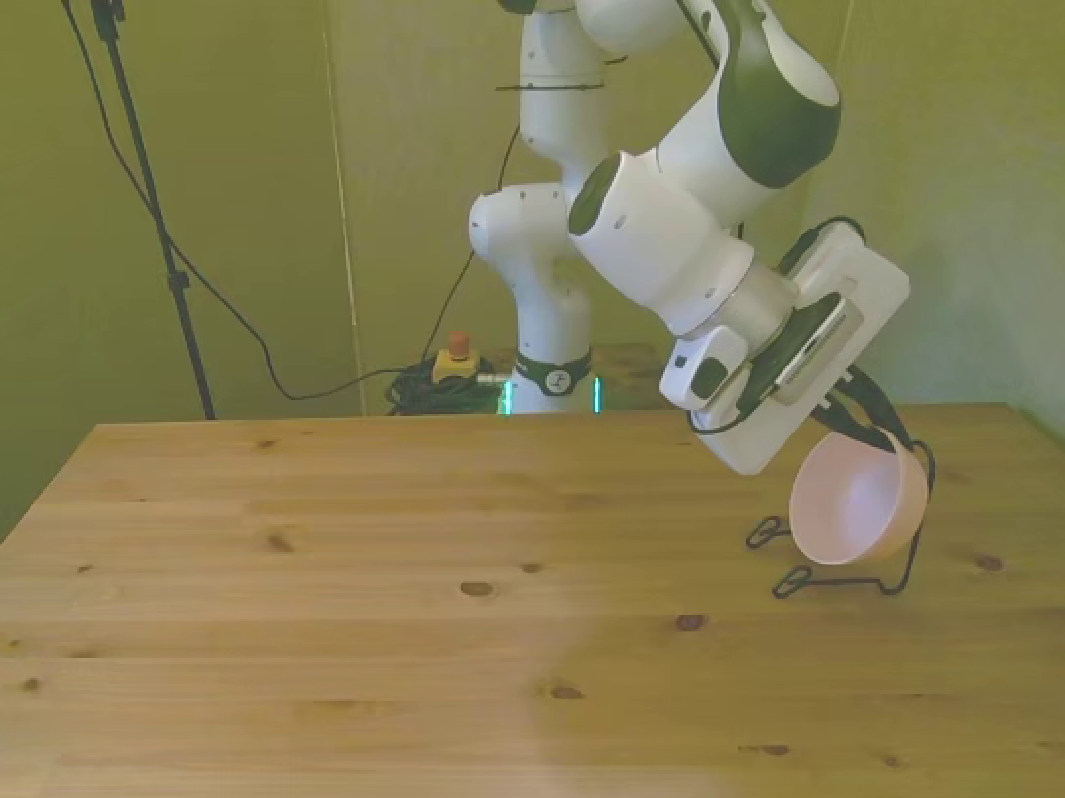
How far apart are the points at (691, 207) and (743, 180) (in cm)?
4.6
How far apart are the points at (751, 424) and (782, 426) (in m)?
0.03
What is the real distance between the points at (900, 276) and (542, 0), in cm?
50.3
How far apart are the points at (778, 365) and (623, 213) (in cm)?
18.0
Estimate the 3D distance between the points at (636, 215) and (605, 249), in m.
0.03
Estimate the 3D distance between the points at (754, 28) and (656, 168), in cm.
11.3
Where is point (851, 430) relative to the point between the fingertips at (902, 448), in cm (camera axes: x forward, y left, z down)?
-1.6, 5.1, -1.4
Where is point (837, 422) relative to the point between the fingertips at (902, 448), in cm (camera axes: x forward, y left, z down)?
-1.7, 6.4, -2.0
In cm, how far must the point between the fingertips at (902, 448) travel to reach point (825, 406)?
8.5
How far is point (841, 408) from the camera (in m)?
0.64
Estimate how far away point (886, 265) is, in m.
0.60
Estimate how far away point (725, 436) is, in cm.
63.0
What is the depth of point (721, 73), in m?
0.58
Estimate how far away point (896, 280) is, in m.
0.60
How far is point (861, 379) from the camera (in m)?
0.63
